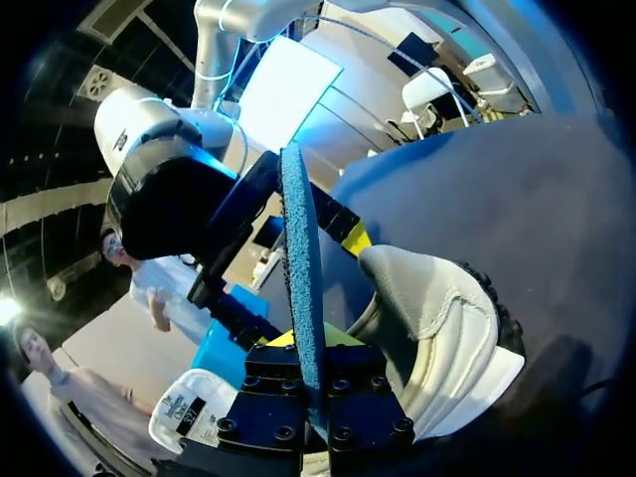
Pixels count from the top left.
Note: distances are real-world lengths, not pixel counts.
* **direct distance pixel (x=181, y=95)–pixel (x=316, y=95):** 3722 millimeters
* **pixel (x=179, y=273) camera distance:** 945 millimeters
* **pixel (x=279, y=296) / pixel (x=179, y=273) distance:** 680 millimeters
